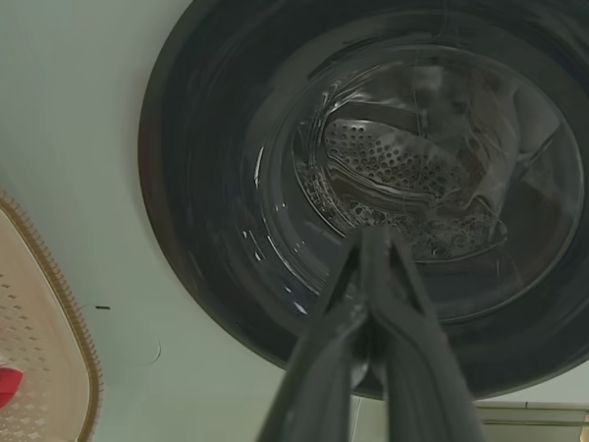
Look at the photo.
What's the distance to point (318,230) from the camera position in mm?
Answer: 533 mm
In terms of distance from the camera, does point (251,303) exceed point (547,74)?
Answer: Yes
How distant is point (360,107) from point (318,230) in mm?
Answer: 147 mm
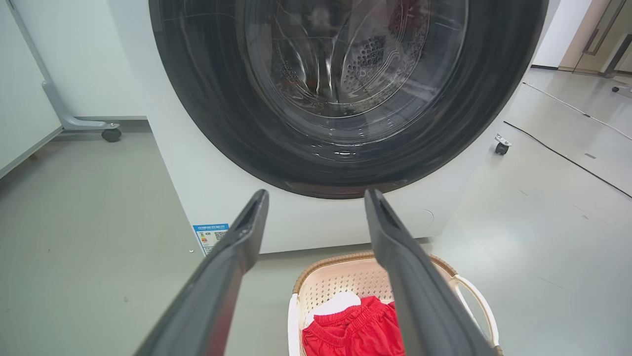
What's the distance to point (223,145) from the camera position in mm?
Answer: 345 mm
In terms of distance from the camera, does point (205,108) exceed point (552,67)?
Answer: No
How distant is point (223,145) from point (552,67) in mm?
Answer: 3367 mm
